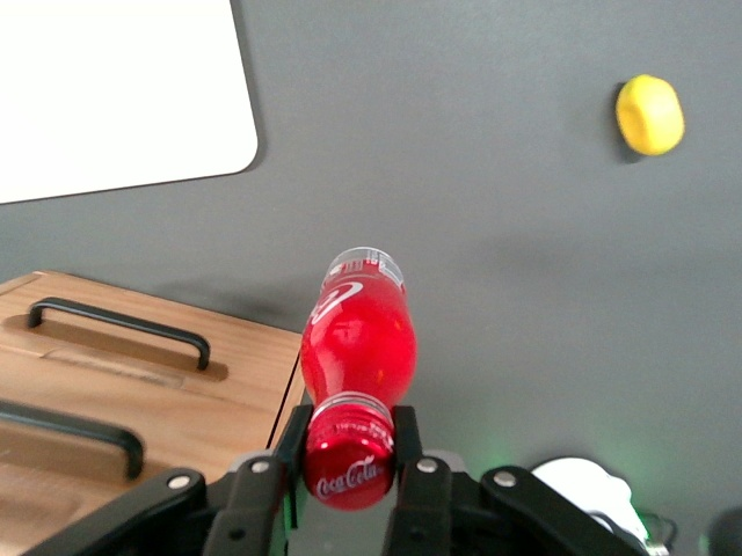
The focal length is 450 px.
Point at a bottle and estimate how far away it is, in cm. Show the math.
Pixel: (359, 346)
Edge pixels: (304, 378), (412, 378)
Size in pixels = 412 - 304 = 108 px
Actual size ≈ 4.4 cm
Depth = focal length × actual size / size in pixels = 450 × 4.4 / 108 = 18.3 cm
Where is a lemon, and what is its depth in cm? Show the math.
Pixel: (647, 104)
Edge pixels: (637, 75), (660, 153)
Size in pixels = √((660 - 637)² + (153 - 75)²) = 81 px
Actual size ≈ 8.4 cm
Depth = focal length × actual size / size in pixels = 450 × 8.4 / 81 = 46.7 cm
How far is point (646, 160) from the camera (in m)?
0.51
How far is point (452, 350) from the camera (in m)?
0.59
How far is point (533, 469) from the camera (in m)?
0.67
